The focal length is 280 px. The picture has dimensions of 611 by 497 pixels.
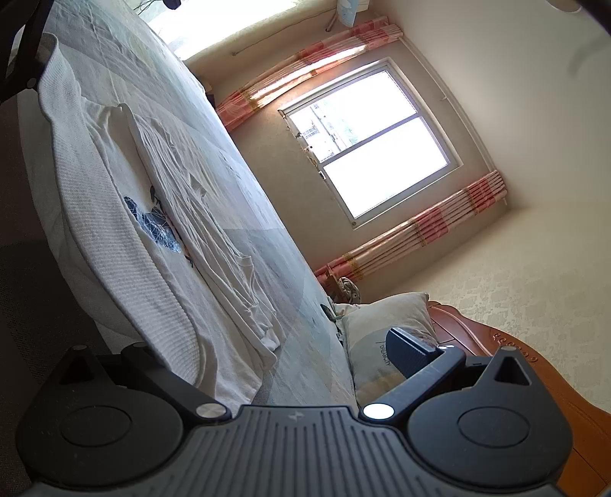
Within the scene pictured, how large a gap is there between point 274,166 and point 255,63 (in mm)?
1178

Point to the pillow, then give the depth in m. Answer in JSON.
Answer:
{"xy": [381, 324], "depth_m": 0.999}

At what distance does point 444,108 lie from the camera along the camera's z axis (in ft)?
7.799

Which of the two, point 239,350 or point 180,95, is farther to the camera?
point 180,95

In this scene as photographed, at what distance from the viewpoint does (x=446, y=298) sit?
1.785m

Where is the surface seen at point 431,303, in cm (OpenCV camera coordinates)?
(88.9, 26.4, 170.0)

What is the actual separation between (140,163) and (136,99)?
20.4 cm

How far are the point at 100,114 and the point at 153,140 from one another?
0.400ft

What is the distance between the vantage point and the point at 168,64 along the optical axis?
841 millimetres

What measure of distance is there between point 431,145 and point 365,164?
775 mm

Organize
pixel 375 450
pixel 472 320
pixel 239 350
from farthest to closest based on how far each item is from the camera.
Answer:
pixel 472 320, pixel 239 350, pixel 375 450

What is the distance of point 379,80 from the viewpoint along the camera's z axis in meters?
2.504

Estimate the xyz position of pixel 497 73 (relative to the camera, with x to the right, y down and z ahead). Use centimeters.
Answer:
(165.4, -154.8, 148.4)

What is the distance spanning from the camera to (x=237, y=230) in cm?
60.1

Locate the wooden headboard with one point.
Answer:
(535, 367)

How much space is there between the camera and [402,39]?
2254 millimetres

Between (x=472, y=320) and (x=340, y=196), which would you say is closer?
(x=472, y=320)

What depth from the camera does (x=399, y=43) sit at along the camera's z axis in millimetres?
2307

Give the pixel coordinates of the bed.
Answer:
[259,229]

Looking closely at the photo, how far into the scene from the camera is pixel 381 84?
98.74 inches
